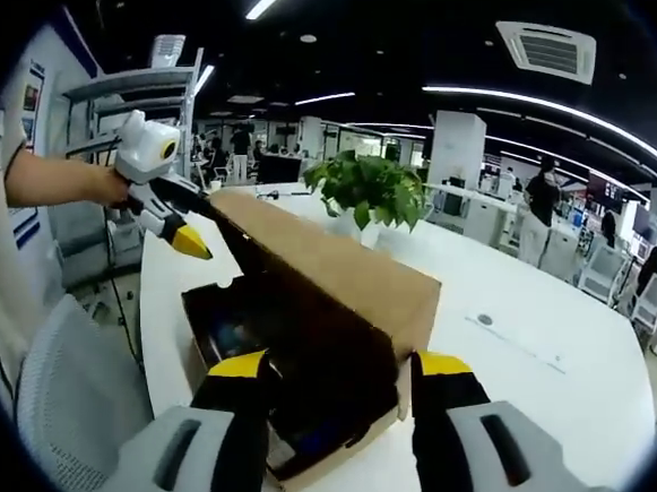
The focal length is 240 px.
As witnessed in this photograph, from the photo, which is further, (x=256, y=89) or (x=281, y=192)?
(x=256, y=89)

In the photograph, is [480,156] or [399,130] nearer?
[480,156]

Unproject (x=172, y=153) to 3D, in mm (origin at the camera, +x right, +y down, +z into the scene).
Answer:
(-195, -116, 234)

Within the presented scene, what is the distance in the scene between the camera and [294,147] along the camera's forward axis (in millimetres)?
6150

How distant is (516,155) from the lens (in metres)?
4.555

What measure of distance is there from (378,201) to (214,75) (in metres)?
5.058

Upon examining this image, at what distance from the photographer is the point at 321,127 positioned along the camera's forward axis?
19.273 ft

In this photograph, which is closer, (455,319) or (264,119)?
(455,319)

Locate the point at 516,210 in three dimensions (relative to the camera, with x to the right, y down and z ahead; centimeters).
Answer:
(226.2, -44.1, 221.0)

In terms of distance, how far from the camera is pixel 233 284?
0.354 meters

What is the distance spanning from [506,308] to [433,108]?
592.4 centimetres

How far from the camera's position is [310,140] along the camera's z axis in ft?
19.531

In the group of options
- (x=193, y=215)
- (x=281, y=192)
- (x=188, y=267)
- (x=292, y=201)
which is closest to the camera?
(x=188, y=267)

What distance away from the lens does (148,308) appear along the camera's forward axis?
372mm

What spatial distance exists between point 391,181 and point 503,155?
21.645 feet

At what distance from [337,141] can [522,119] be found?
14.868 feet

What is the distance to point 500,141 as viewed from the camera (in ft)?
15.610

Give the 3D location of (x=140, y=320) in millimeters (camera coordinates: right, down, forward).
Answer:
(-362, 140, 335)

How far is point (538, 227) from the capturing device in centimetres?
176.8

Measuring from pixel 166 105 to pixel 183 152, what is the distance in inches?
68.12

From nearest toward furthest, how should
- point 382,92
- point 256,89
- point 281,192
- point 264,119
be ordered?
point 281,192 → point 382,92 → point 256,89 → point 264,119

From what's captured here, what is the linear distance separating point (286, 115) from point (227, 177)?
2.492 metres

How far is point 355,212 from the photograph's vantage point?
614 millimetres
